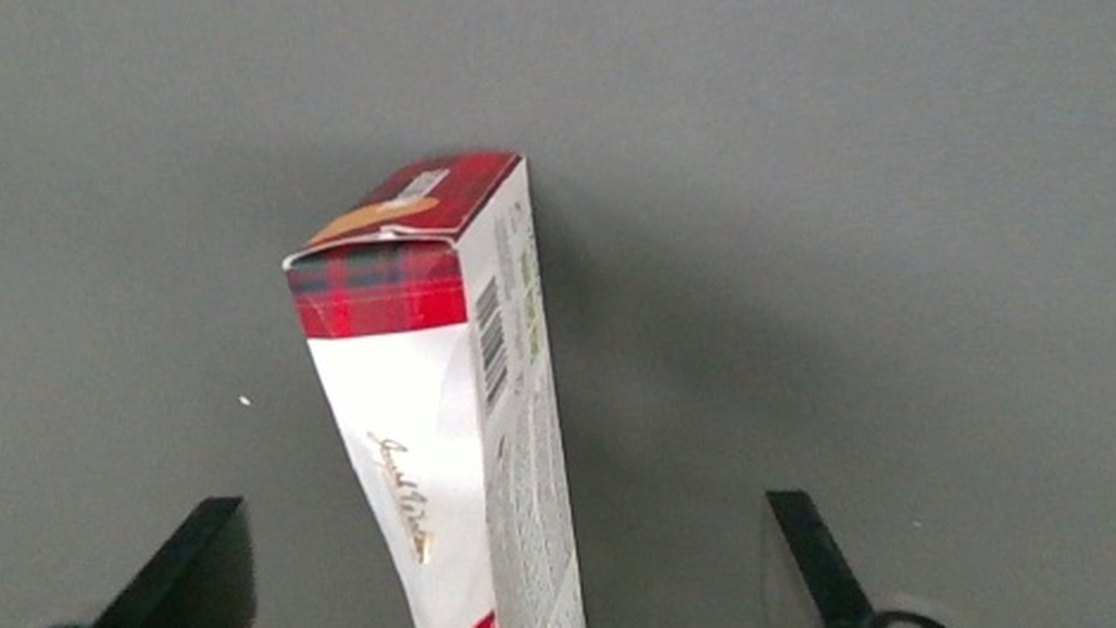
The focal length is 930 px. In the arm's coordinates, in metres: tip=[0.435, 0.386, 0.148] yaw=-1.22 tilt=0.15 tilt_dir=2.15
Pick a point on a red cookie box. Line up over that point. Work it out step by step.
Red cookie box: at (455, 438)
Where the gripper would land: (593, 279)
Error right in the picture ≈ -0.022 m
Error up in the picture ≈ -0.012 m
Picture right, in the arm's axes = (cos(yaw), sin(yaw)) = (cos(-1.22), sin(-1.22)) = (0.344, -0.939)
Picture up, in the arm's axes = (-sin(yaw), cos(yaw)) = (0.939, 0.344)
Move = error right × picture right + error up × picture up = -0.022 × (0.344, -0.939) + (-0.012) × (0.939, 0.344) = (-0.019, 0.017) m
Target = tip + move = (0.435, 0.386) + (-0.019, 0.017) = (0.416, 0.403) m
Distance to move = √((-0.019)² + 0.017²) = 0.025 m
Already lined up (within 0.02 m)? 0.025 ≥ 0.02, so no
